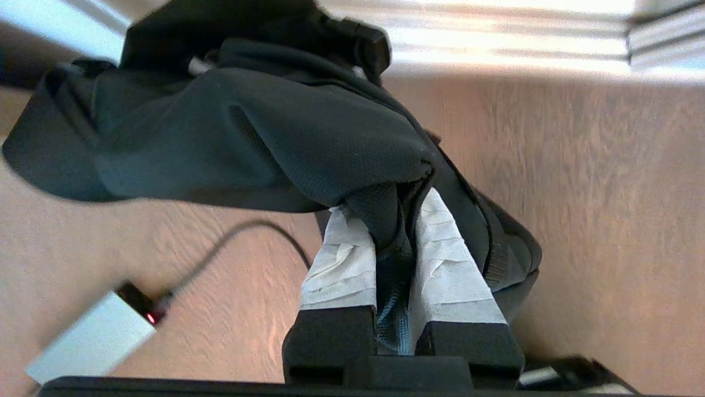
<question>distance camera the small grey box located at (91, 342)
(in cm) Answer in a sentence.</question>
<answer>Seen from the camera, the small grey box located at (91, 342) lies at a depth of 62.9 centimeters.</answer>
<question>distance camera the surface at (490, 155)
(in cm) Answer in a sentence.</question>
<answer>Seen from the camera, the surface at (490, 155) lies at a depth of 74.8 centimeters.</answer>
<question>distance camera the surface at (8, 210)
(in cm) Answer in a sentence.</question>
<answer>Seen from the camera, the surface at (8, 210) lies at a depth of 62.0 centimeters.</answer>
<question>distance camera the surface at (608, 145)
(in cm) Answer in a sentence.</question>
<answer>Seen from the camera, the surface at (608, 145) lies at a depth of 78.4 centimeters.</answer>
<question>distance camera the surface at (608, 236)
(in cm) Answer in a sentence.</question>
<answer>Seen from the camera, the surface at (608, 236) lies at a depth of 82.0 centimeters.</answer>
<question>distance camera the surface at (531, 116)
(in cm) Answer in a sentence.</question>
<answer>Seen from the camera, the surface at (531, 116) lies at a depth of 74.8 centimeters.</answer>
